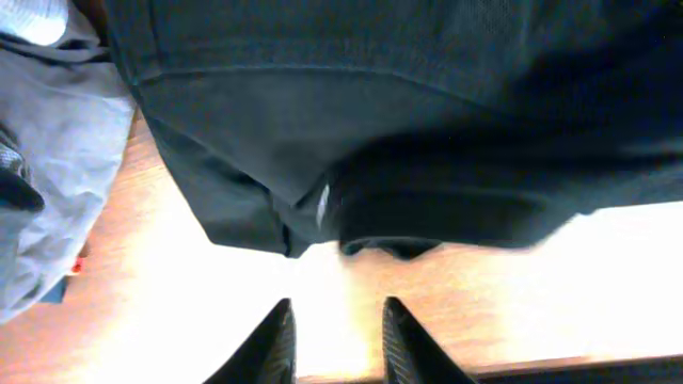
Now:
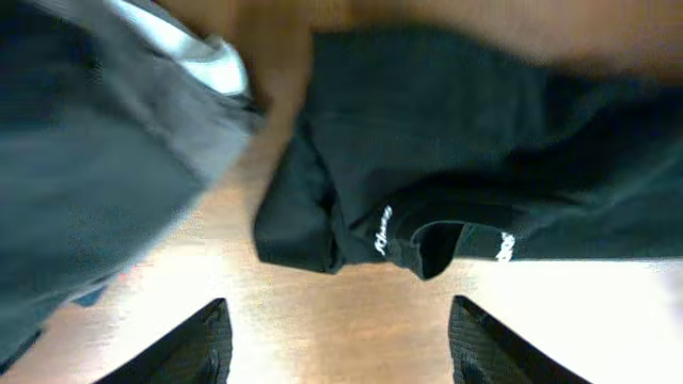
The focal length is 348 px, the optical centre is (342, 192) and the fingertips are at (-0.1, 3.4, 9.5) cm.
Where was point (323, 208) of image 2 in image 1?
[252, 184]
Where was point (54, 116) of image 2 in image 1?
out of view
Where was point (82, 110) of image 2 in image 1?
out of view
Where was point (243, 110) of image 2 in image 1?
[93, 60]
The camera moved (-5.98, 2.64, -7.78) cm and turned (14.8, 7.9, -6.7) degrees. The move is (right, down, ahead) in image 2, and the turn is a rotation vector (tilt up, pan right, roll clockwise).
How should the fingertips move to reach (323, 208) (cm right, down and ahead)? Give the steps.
Same point in image 1: (252, 184)
Lens distortion: small
Corrected for the turn = (252, 184) rotated by (-14.8, -7.9, 6.7) degrees = (192, 263)
Parallax in x = 192 − 323 = -131 px
Pixels from centre = 192 − 342 = -150 px
Depth = (focal length × move right − pixels from centre × move ahead) / parallax = (348 × (-5.98) − (-150) × (-7.78)) / (-131) = (-2081.04 − 1167) / (-131) = -3248.04 / (-131) = 24.8 cm
Right of the camera = (x − centre x) × depth / focal length = (323 − 342) × 24.8 / 348 = -1.4 cm
Down from the camera = (y − centre y) × depth / focal length = (208 − 192) × 24.8 / 348 = 1.1 cm
From the fingertips = (right, down, depth) − fingertips = (-1.4, 1.1, 24.8) − (-0.1, 3.4, 9.5) = (-1.3, -2.3, 15.3) cm
Between the fingers? no
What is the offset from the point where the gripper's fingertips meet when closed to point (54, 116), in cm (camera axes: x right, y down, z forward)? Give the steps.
Same point in image 1: out of view, so can't triangulate
Depth ≈ 14.3 cm
Right of the camera ≈ -12.0 cm
Down from the camera ≈ -3.2 cm
From the fingertips = (right, down, depth) − fingertips = (-12.0, -3.2, 14.3) − (-0.1, 3.4, 9.5) = (-11.9, -6.6, 4.8) cm
Between the fingers? no
